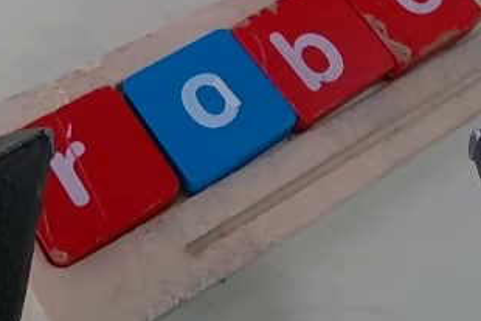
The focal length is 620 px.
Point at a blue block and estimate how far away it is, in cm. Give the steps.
Location: (213, 110)
Edge pixels: (177, 52), (247, 162)
Apparent span = √((247 - 177)² + (162 - 52)²) = 130 px
Physical span ≈ 3.2 cm
Distance = focal length × physical span / apparent span = 620 × 3.2 / 130 = 15.3 cm
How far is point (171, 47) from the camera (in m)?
0.159
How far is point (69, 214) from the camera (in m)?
0.133
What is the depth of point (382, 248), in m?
0.143
